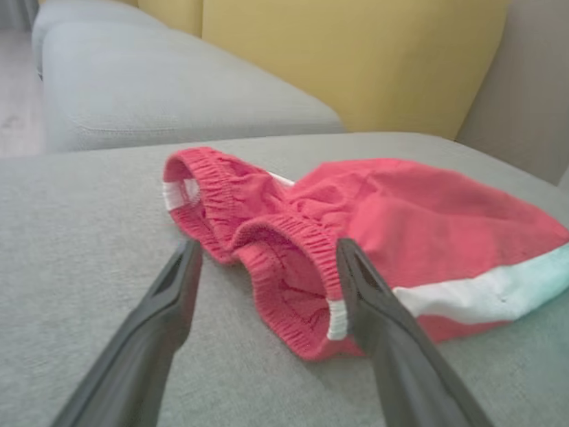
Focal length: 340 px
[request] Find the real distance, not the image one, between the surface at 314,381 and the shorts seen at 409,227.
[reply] 9.9 cm
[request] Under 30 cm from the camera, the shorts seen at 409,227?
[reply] Yep
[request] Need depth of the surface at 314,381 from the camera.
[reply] 16.1 cm
